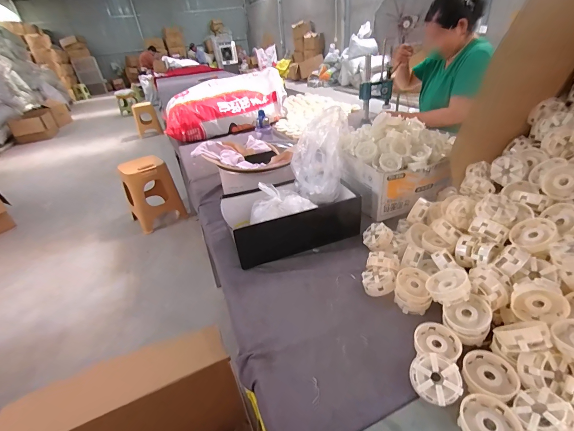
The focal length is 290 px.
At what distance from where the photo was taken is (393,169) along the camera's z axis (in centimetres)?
74.1

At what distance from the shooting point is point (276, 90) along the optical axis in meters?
1.776

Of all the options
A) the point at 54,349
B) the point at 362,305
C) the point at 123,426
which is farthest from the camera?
the point at 54,349

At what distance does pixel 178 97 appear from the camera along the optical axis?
1.703 meters

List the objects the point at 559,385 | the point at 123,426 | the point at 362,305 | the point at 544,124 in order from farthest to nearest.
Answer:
the point at 123,426
the point at 544,124
the point at 362,305
the point at 559,385

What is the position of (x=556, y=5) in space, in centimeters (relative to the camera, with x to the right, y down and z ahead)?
(47.3, -36.9, 51.2)

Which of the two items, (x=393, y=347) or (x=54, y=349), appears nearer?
(x=393, y=347)

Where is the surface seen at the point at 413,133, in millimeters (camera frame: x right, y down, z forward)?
(333, -216, 772)

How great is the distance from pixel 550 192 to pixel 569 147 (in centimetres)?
13.1

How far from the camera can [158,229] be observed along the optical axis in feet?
7.816

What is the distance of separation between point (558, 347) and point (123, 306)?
181.9cm

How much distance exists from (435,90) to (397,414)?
1.579 metres

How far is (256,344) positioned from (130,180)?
81.47 inches

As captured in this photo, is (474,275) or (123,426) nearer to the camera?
(474,275)

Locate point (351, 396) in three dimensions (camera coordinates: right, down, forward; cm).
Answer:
(9.8, 27.7, 44.7)

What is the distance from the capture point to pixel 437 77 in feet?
5.090

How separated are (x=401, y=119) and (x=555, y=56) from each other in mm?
316

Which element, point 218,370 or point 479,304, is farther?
point 218,370

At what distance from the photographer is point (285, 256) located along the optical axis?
28.42 inches

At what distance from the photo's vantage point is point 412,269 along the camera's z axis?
0.572 m

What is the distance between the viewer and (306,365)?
49.2cm

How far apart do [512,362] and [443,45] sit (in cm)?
148.0

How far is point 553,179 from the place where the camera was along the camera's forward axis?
579mm
